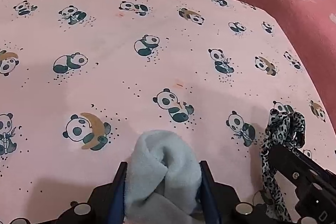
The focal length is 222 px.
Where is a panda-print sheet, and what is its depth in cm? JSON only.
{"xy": [87, 48], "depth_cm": 19.6}
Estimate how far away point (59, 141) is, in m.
0.150
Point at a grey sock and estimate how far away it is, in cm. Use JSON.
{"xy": [163, 177], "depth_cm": 9.5}
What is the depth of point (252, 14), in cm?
32.4
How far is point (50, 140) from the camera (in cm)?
14.8
